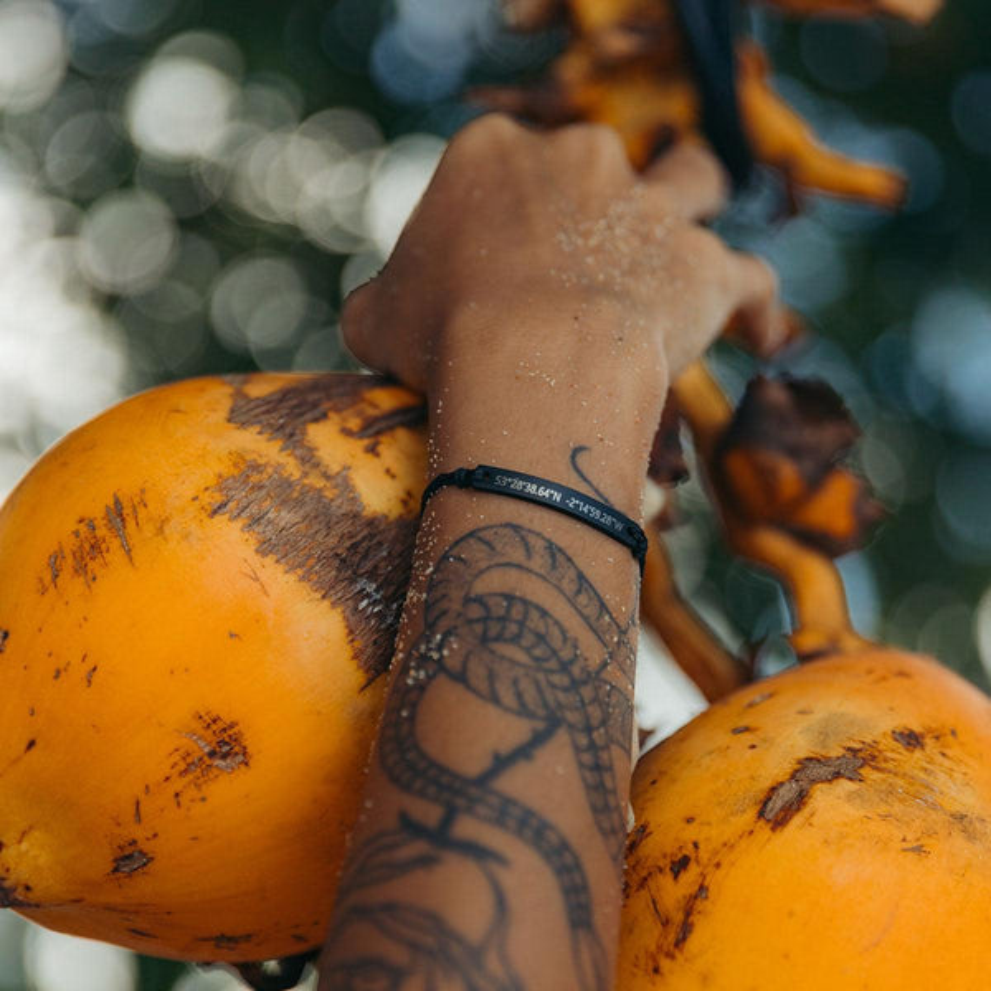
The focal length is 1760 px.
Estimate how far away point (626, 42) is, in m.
0.623
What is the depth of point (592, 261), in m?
0.513
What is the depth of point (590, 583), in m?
0.450
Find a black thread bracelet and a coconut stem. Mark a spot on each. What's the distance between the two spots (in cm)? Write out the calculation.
Black thread bracelet: at (549, 499), depth ≈ 45.3 cm
Coconut stem: at (770, 540), depth ≈ 62.2 cm
Gap in the image plane ≈ 8.5 cm
Depth gap = 62.2 - 45.3 = 16.9 cm
Straight-line distance = √(gap in the image plane² + depth gap²) = √(8.5² + 16.9²) = 18.9 cm
